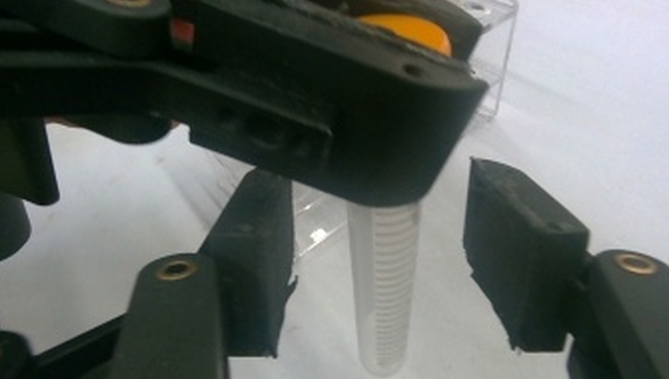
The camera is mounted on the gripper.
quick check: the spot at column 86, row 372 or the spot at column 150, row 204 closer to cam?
The spot at column 86, row 372.
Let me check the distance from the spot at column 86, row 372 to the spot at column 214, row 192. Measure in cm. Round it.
~18 cm.
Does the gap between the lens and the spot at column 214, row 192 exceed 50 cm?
No.
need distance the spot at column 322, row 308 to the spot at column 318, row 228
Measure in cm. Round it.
~4 cm.
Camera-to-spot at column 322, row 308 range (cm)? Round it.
~20 cm.
